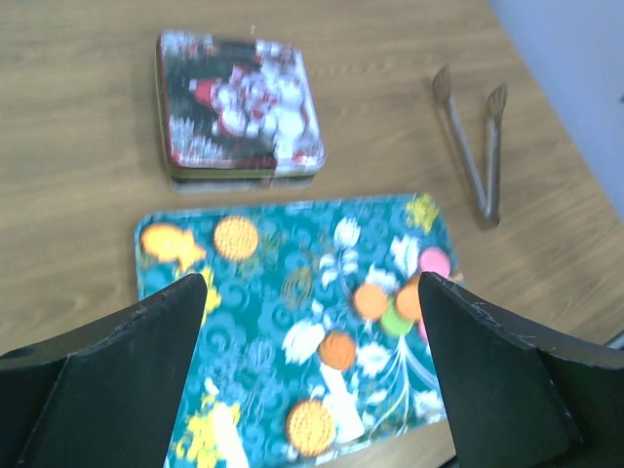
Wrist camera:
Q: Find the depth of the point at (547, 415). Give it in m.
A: roughly 0.067 meters
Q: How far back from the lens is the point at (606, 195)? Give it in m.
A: roughly 0.707 meters
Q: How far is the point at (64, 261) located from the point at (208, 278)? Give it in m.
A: roughly 0.135 meters
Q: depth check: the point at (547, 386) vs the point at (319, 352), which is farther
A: the point at (319, 352)
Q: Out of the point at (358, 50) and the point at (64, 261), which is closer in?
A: the point at (64, 261)
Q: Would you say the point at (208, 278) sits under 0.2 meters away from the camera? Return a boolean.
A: false
